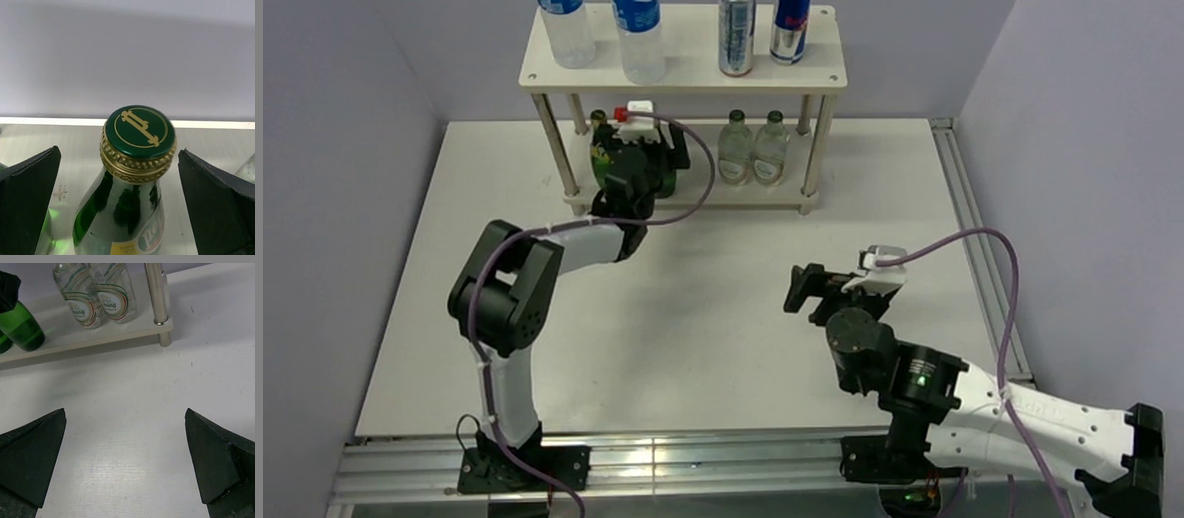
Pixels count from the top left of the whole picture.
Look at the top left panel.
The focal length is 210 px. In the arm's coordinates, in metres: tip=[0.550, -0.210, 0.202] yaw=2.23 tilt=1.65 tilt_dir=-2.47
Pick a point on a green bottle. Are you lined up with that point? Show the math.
Green bottle: at (130, 183)
Where the gripper would land if it went straight down: (109, 216)
Gap right in the image ≈ 0.003 m
Gap up in the image ≈ -0.049 m (measured parallel to the ground, though from here the point appears above the landing spot)
Image right, in the arm's axes = (cos(yaw), sin(yaw)) = (cos(2.23), sin(2.23)) = (-0.612, 0.790)
Image up, in the arm's axes = (-sin(yaw), cos(yaw)) = (-0.790, -0.612)
Move = gap right * image right + gap up * image up = 0.003 * (-0.612, 0.790) + (-0.049) * (-0.790, -0.612) = (0.037, 0.032) m
Target = tip + move = (0.550, -0.210) + (0.037, 0.032) = (0.587, -0.178) m
Length of the move = sqrt(0.037^2 + 0.032^2) = 0.049 m
Lined up (within 0.02 m)? 0.049 >= 0.02, so no
